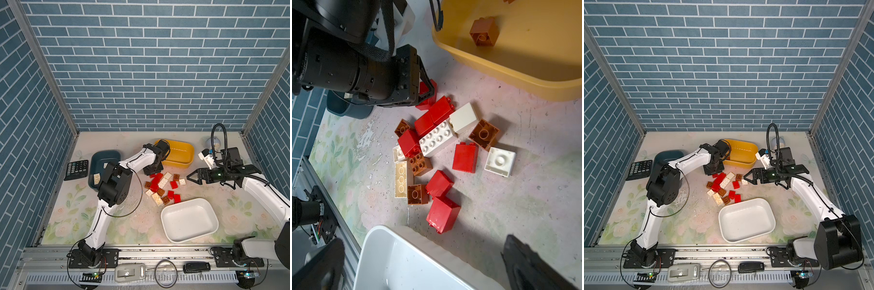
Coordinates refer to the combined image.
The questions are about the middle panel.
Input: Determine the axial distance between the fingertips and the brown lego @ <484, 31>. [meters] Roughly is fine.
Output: 0.23 m.
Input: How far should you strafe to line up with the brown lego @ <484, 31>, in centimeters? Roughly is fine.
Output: 10 cm right.
